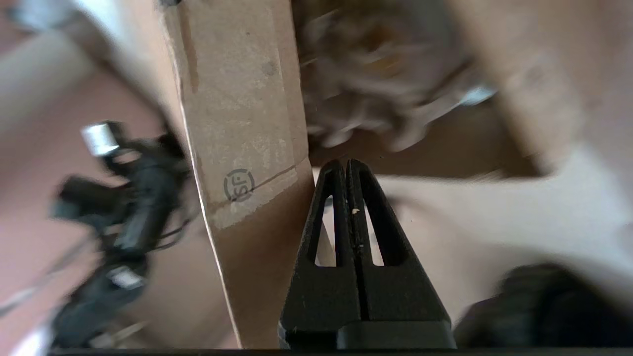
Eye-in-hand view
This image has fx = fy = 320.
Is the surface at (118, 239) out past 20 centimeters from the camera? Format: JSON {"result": true}
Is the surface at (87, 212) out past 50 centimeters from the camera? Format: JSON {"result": false}
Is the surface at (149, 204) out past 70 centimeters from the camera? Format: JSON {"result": false}
